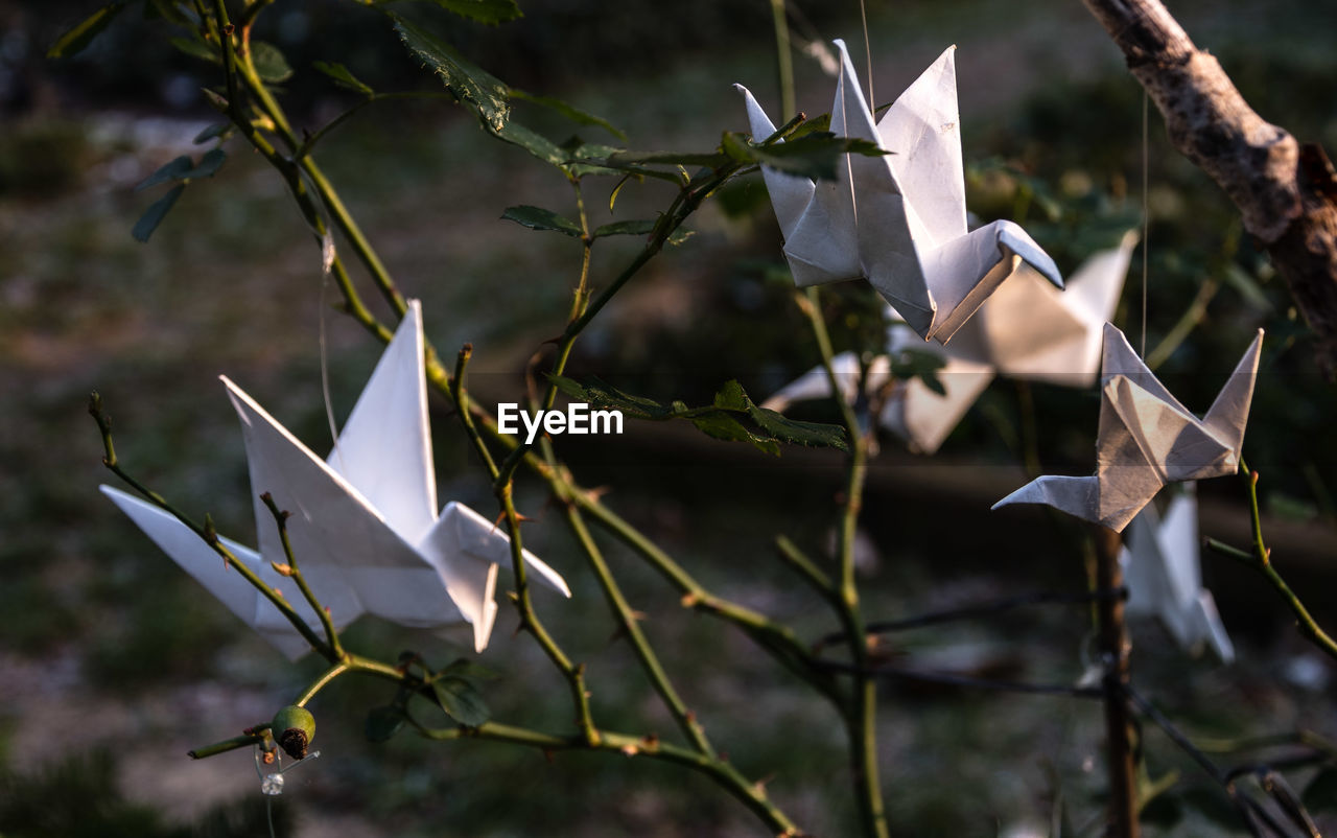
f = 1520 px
What's the range from the camera to point 1098,497? Report lengths in cm. About 31.6 centimetres.
Which sits in front relative to the camera, the green stem @ 539,627 or the green leaf @ 714,416? The green leaf.
Do you think point 1024,326 or the thin thread @ 1145,218 is closer to the camera? The thin thread @ 1145,218.
distance from camera to the folded paper @ 354,517? Report lengths in cm. About 36.5 centimetres.
